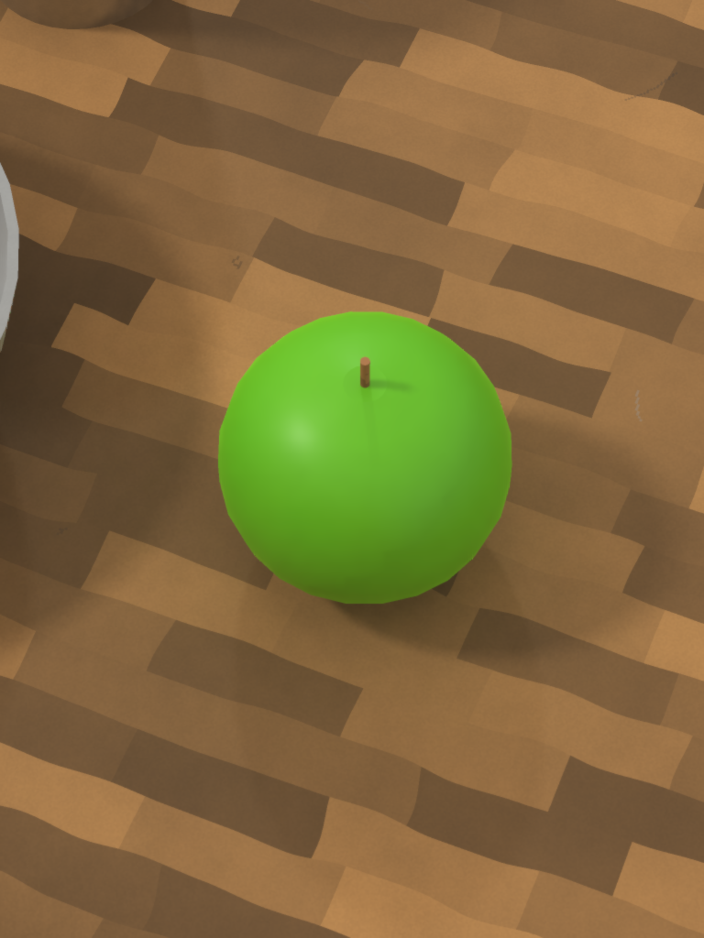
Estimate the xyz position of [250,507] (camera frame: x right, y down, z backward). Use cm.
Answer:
(-2.6, 1.0, -63.7)

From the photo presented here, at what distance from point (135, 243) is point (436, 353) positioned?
0.449 ft

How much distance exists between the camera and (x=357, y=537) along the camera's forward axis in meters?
0.626

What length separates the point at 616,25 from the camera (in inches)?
30.83

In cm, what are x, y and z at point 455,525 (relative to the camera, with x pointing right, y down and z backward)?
(2.6, 1.4, -63.2)

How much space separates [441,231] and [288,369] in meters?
0.122

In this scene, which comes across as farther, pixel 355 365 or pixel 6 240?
pixel 6 240

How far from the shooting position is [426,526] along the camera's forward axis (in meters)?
0.628

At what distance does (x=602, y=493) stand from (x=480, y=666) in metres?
0.064

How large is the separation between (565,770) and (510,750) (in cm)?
1.5

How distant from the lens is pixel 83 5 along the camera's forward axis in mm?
772

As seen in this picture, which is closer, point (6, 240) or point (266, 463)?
point (266, 463)

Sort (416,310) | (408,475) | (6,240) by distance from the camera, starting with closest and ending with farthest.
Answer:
(408,475)
(6,240)
(416,310)

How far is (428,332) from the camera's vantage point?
648 millimetres

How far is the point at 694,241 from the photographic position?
2.425ft

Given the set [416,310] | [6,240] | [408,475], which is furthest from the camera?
[416,310]

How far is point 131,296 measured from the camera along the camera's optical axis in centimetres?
73.0

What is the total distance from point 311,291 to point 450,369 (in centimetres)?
10.3

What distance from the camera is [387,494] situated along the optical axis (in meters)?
0.622

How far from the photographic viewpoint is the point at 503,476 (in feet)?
2.118

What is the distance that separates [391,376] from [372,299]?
0.337 ft

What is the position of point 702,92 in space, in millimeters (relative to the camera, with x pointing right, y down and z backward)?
(108, -116, -769)
